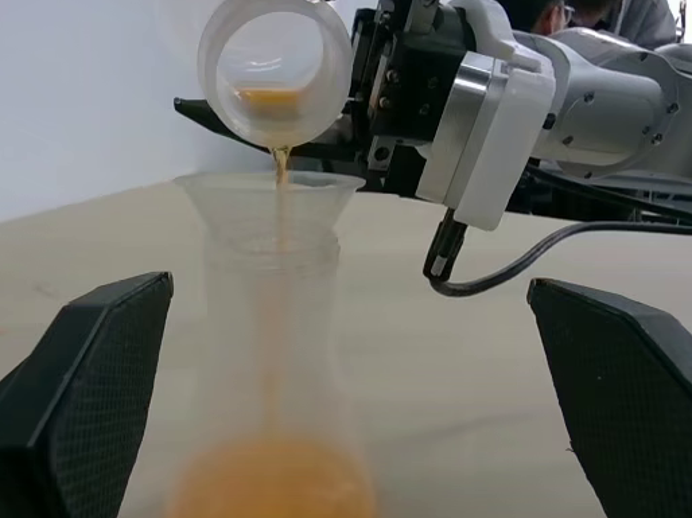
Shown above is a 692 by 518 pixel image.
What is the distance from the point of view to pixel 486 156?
0.165m

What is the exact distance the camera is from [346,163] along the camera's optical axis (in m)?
0.202

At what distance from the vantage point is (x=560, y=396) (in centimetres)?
9.2

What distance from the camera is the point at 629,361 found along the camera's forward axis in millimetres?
74

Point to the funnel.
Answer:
[272,198]

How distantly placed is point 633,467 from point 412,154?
5.51 inches

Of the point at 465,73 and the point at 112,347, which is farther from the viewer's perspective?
the point at 465,73

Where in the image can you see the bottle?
(272, 381)

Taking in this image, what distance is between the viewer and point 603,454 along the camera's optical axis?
0.252 feet

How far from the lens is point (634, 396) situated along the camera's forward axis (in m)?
0.072

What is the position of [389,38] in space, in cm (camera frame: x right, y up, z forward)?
(1.5, 7.5, 18.1)

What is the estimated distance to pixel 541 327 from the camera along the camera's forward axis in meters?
0.102

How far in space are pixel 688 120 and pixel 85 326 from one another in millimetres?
253

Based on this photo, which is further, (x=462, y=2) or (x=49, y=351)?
(x=462, y=2)

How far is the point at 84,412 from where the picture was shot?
62 millimetres

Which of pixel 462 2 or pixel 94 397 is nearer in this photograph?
pixel 94 397

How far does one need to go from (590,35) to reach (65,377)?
0.248 metres

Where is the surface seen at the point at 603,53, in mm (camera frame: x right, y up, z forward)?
(107, 86, 225)

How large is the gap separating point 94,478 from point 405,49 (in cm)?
15.4
